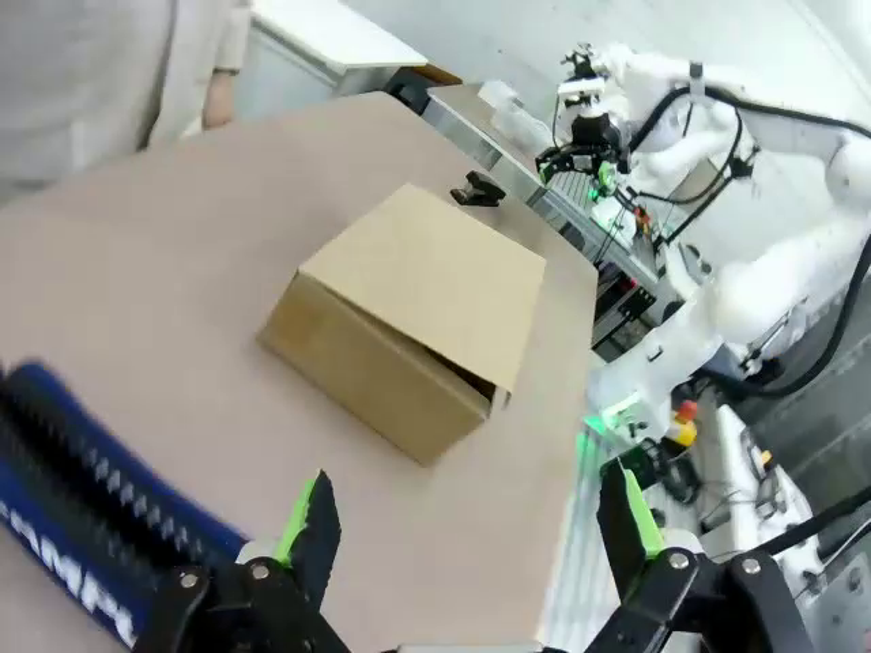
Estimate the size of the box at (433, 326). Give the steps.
True size: about 18.1 cm
Edges: (325, 246), (513, 385)
Apparent size = sqrt((513 - 325)^2 + (385 - 246)^2) = 234 px
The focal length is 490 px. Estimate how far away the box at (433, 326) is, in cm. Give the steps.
Depth = focal length * true size / apparent size = 490 * 18.1 / 234 = 37.9 cm
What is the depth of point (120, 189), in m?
0.395
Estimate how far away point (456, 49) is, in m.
2.833
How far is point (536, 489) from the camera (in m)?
0.483
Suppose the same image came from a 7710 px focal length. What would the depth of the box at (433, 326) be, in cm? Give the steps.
Depth = focal length * true size / apparent size = 7710 * 18.1 / 234 = 596.4 cm
